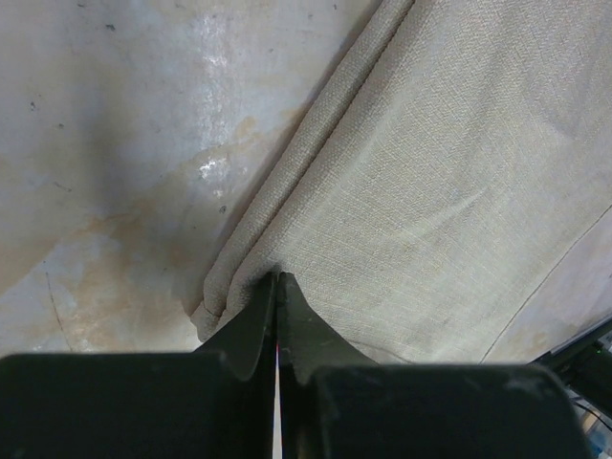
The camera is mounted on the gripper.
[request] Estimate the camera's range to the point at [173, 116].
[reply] Roughly 10.2 cm
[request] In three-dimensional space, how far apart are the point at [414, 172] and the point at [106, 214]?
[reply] Roughly 11.2 cm
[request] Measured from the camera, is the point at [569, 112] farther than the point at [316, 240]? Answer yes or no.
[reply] Yes
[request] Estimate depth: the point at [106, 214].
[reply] Roughly 10.4 cm
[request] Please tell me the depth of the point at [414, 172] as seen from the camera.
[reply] Roughly 16.3 cm
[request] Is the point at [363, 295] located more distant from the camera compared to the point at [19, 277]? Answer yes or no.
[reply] Yes
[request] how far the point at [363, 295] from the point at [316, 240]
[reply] Roughly 5.1 cm
